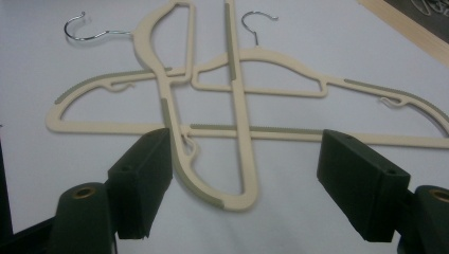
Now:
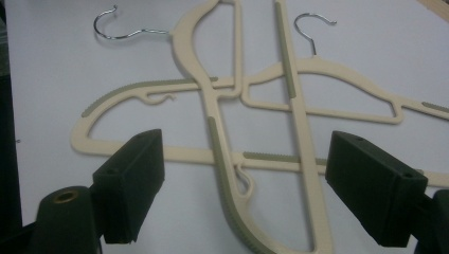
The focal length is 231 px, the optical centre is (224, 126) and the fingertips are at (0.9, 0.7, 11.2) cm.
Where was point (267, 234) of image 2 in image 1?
[207, 183]
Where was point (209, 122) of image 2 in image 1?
[163, 103]
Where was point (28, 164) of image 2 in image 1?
[10, 143]
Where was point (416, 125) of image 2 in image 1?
[338, 97]
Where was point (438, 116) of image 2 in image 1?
[356, 90]
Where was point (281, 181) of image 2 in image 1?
[220, 145]
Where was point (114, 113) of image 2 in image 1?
[83, 100]
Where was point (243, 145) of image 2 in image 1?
[190, 119]
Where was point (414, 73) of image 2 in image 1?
[341, 56]
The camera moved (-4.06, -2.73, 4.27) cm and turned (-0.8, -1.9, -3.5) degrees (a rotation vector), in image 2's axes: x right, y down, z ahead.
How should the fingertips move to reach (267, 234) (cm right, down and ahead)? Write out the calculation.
In image 1: (207, 183)
Lens distortion: small
Corrected for the turn = (207, 183) rotated by (0.8, 1.9, 3.5) degrees = (211, 179)
Shift in x = 211 − 267 = -56 px
Pixels from centre = 211 − 224 = -13 px
Depth = (focal length × move right − pixels from centre × move ahead) / shift = (231 × (-4.06) − (-13) × 4.27) / (-56) = (-937.86 − (-55.51)) / (-56) = -882.35 / (-56) = 15.8 cm
Right of the camera = (x − centre x) × depth / focal length = (267 − 224) × 15.8 / 231 = 2.9 cm
Down from the camera = (y − centre y) × depth / focal length = (234 − 126) × 15.8 / 231 = 7.4 cm
Offset = (right, down, depth) − fingertips = (2.9, 7.4, 15.8) − (0.9, 0.7, 11.2) = (2.0, 6.7, 4.6) cm
Between the fingers? no
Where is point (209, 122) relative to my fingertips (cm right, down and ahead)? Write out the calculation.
In image 1: (163, 103)
Lens distortion: small
Corrected for the turn = (163, 103) rotated by (0.8, 1.9, 3.5) degrees = (173, 97)
Shift in x = 173 − 209 = -36 px
Pixels from centre = 173 − 224 = -51 px
Depth = (focal length × move right − pixels from centre × move ahead) / shift = (231 × (-4.06) − (-51) × 4.27) / (-36) = (-937.86 − (-217.77)) / (-36) = -720.09 / (-36) = 20.0 cm
Right of the camera = (x − centre x) × depth / focal length = (209 − 224) × 20.0 / 231 = -1.3 cm
Down from the camera = (y − centre y) × depth / focal length = (122 − 126) × 20.0 / 231 = -0.3 cm
Offset = (right, down, depth) − fingertips = (-1.3, -0.3, 20.0) − (0.9, 0.7, 11.2) = (-2.2, -1.0, 8.8) cm
Between the fingers? no
